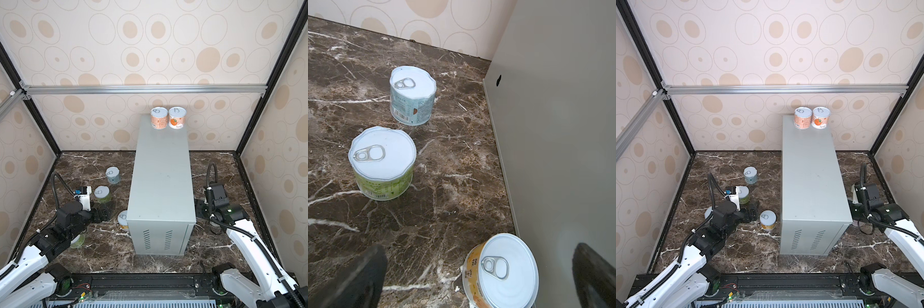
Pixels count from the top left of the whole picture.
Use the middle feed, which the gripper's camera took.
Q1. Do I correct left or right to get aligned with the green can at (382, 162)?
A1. left

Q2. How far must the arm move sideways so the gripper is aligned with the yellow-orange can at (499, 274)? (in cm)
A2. 2.5 centimetres to the right

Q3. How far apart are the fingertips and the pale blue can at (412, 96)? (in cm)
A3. about 26.2 centimetres

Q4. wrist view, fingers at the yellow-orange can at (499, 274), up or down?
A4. down

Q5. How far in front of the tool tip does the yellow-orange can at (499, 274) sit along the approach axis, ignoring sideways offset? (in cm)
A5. about 6.7 centimetres

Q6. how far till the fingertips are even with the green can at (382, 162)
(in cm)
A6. about 13.7 centimetres

